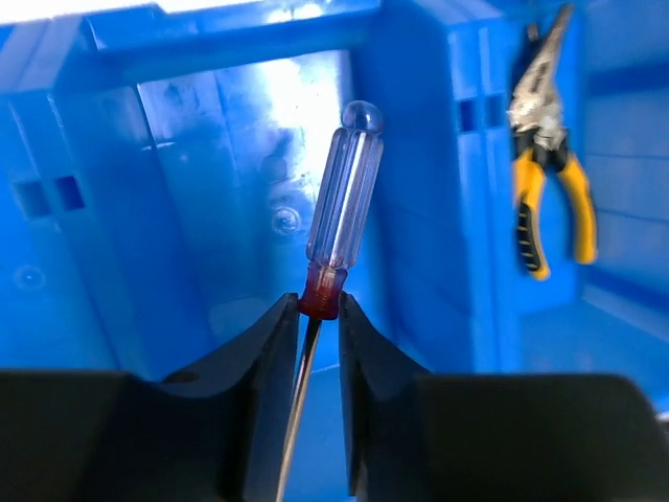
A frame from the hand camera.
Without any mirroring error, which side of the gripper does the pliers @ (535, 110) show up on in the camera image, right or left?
Right
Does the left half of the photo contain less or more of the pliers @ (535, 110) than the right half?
Less
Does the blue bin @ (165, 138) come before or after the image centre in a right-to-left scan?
After
